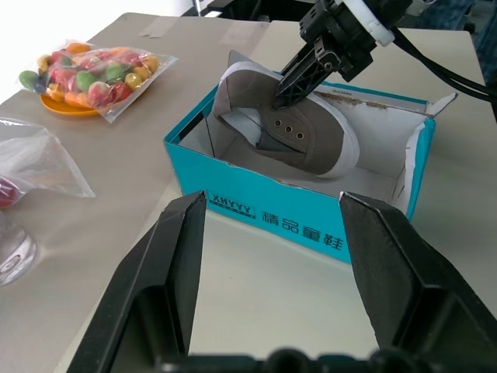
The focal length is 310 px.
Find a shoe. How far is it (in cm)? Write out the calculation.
Pixel: (307, 135)
Opposite edges: (218, 87), (357, 161)
Apparent size = sqrt((357 - 218)**2 + (161 - 87)**2) = 157 px
Actual size ~ 13.1 cm
Depth = focal length * actual size / apparent size = 310 * 13.1 / 157 = 25.9 cm
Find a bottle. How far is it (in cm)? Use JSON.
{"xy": [18, 246], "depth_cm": 28.7}
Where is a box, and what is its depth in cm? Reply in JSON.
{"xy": [251, 188], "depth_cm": 23.6}
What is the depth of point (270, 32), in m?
0.557
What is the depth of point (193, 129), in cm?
27.3
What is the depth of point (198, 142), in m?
0.285
